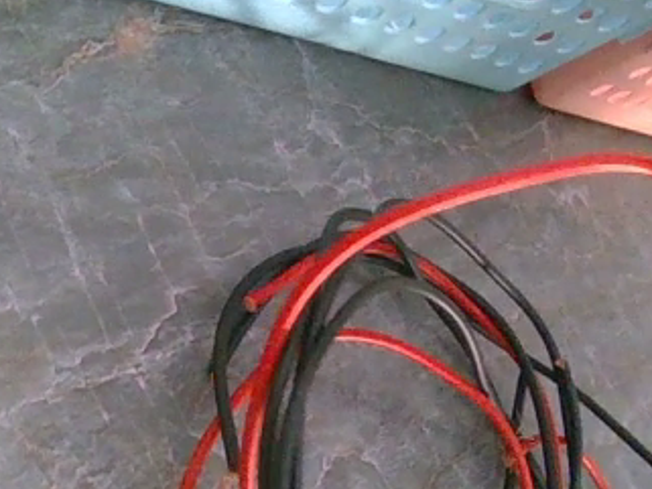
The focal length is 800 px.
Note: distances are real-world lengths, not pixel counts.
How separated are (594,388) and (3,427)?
0.23 meters

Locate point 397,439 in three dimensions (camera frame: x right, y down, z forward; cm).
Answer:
(2.0, 5.5, 22.6)

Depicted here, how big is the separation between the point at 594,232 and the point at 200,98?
19.6 cm

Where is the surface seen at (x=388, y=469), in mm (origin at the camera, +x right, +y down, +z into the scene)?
(17, 62, 220)

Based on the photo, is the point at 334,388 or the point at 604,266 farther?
the point at 604,266

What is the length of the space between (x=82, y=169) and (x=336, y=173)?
0.09 metres

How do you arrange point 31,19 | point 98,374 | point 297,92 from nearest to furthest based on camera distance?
point 98,374, point 31,19, point 297,92

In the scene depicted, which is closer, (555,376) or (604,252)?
(555,376)

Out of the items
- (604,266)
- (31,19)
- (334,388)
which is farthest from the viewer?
(604,266)

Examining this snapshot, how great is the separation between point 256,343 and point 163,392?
0.104ft

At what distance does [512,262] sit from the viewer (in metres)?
0.30

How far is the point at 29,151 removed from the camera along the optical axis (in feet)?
0.58

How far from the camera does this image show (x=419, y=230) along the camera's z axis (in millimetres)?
266

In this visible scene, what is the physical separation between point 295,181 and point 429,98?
85 millimetres

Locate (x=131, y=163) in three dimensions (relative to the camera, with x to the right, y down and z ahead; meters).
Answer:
(-0.048, -0.020, 0.196)

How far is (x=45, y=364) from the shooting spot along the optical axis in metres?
0.16

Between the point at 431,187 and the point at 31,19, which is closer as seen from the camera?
the point at 31,19

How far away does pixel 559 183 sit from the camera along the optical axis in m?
0.34

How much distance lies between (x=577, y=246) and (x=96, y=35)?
0.699ft

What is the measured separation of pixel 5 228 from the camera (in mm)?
166

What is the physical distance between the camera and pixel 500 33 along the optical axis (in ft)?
0.90

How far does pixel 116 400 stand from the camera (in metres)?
0.17

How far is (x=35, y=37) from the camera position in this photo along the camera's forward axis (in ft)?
0.62
